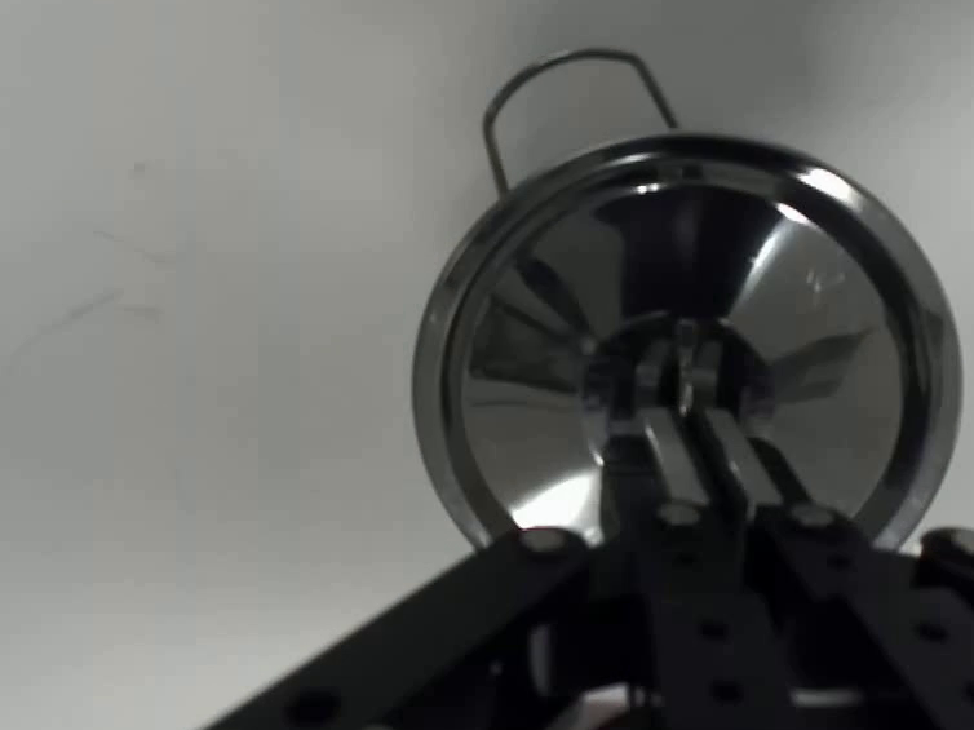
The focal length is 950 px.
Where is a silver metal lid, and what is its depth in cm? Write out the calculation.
Pixel: (693, 260)
Edge pixels: (432, 295), (945, 299)
Size in the image = √((945 − 432)² + (299 − 295)²) = 513 px
True size ≈ 9.3 cm
Depth = focal length × true size / size in the image = 950 × 9.3 / 513 = 17.2 cm
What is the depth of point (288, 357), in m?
0.261
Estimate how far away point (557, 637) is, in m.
0.117
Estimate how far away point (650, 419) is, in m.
0.165
